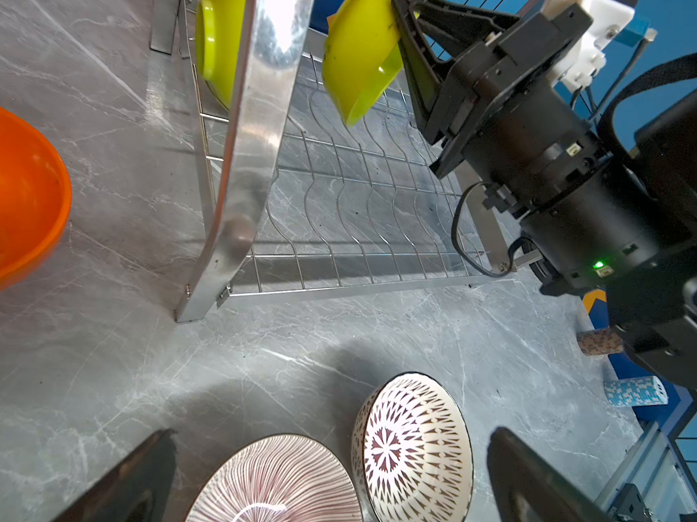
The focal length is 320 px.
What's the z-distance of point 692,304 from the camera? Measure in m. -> 0.169 metres
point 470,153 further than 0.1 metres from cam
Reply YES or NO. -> YES
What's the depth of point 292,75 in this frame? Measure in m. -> 0.115 metres
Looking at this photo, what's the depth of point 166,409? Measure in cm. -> 21.5 centimetres
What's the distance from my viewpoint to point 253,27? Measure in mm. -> 101 millimetres
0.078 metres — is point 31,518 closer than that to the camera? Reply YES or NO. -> NO
